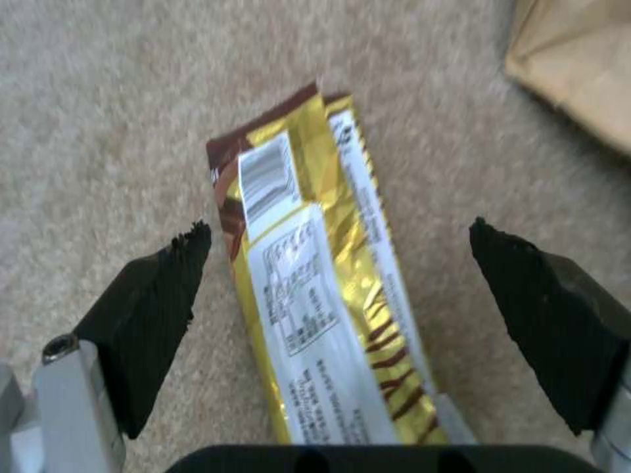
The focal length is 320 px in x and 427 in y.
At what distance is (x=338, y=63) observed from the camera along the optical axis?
0.166m

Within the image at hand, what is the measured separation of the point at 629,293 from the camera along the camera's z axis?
12.6 centimetres

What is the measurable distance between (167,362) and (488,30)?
186 mm

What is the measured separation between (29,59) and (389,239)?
23.2 centimetres

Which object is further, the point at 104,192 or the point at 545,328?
the point at 104,192

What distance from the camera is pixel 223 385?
0.131 meters

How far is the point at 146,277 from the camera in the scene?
0.086 meters

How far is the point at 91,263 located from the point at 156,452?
7.7cm

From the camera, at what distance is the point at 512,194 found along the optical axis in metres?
0.141

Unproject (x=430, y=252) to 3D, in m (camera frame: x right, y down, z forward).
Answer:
(0.050, 0.005, 0.138)

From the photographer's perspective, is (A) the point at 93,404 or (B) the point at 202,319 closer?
(A) the point at 93,404

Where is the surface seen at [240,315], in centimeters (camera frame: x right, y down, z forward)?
(-3.3, 2.5, 13.9)

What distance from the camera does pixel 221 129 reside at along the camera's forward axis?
0.165 meters

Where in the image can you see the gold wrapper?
(322, 276)

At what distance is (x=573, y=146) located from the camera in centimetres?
14.4

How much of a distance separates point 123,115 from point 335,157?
12.4cm

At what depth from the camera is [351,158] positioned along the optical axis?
0.141 metres

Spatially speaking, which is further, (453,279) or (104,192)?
(104,192)
